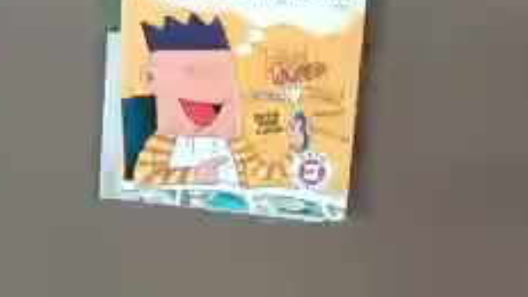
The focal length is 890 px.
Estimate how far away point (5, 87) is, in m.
0.678
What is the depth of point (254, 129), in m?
0.660
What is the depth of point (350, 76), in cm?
65.0
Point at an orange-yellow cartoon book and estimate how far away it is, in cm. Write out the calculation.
Pixel: (238, 55)
Edge pixels: (108, 38), (363, 62)
Size in pixels = √((363 − 108)² + (62 − 38)²) = 256 px
Physical size ≈ 18.7 cm
Depth = focal length × physical size ÷ size in pixels = 890 × 18.7 ÷ 256 = 65.0 cm
